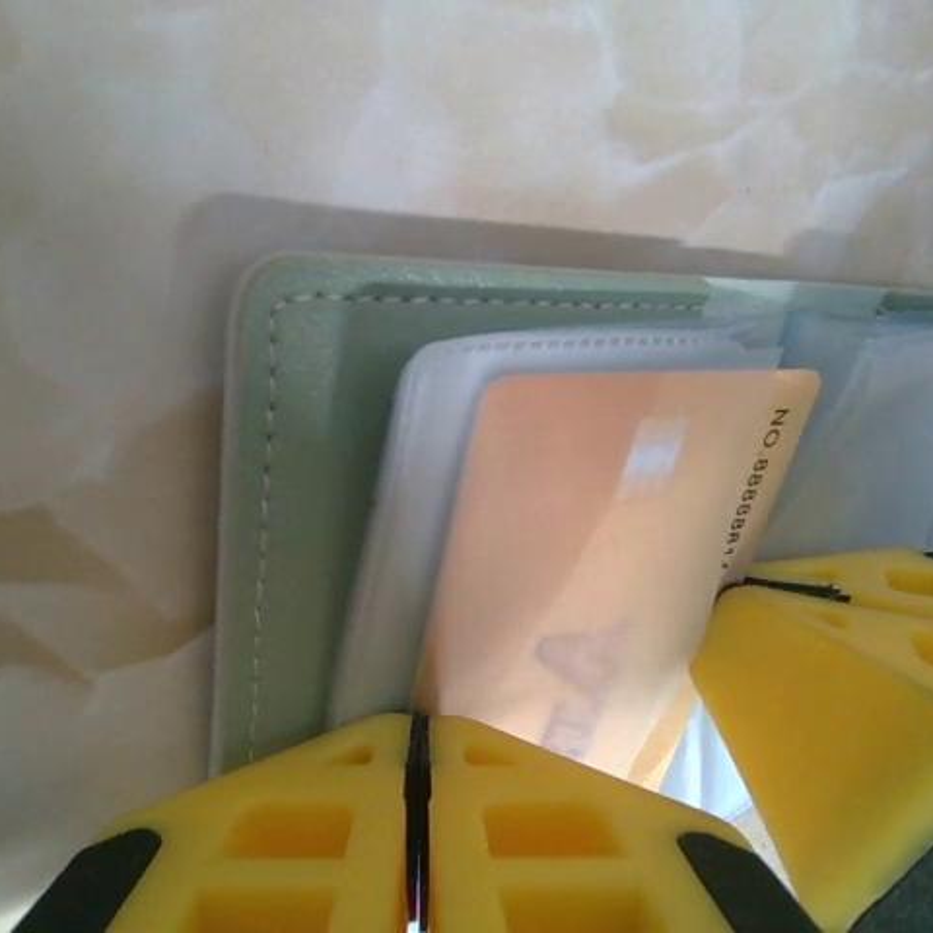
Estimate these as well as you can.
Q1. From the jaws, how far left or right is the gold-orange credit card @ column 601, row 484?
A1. 2.0 cm right

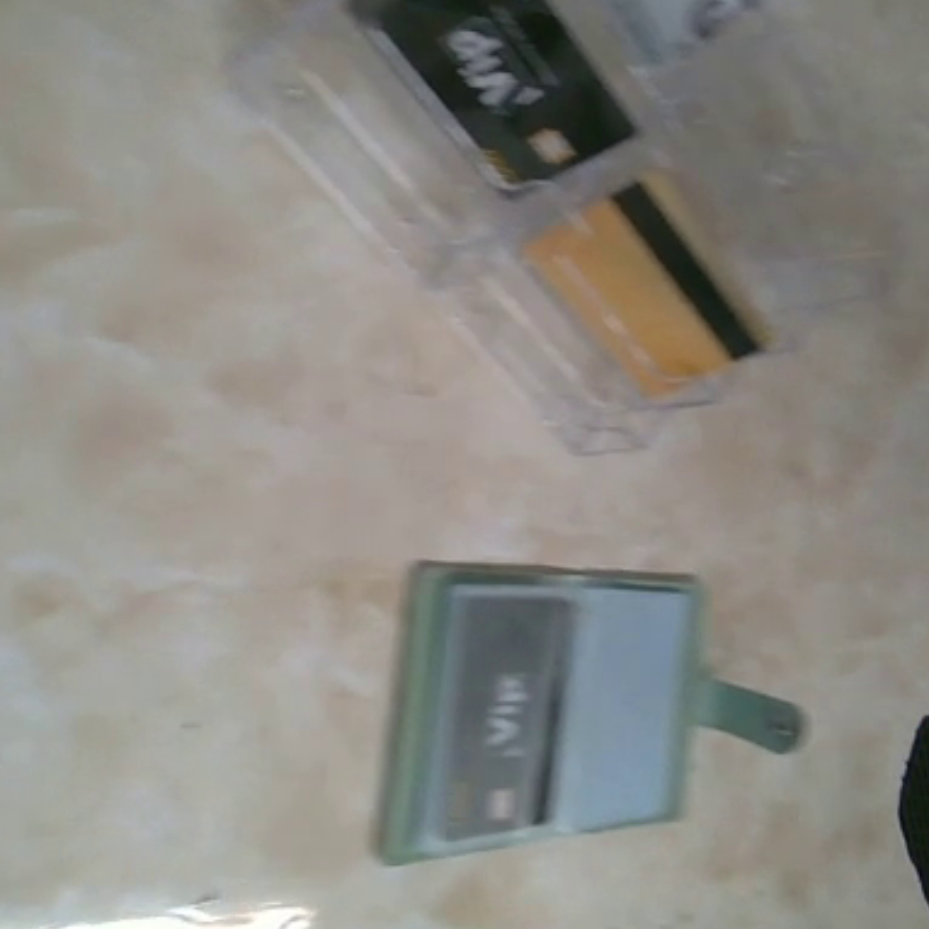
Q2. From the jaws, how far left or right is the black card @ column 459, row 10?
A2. 0.6 cm right

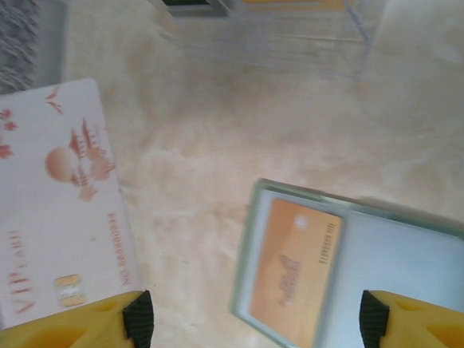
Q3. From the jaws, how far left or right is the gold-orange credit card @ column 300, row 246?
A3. 2.8 cm right

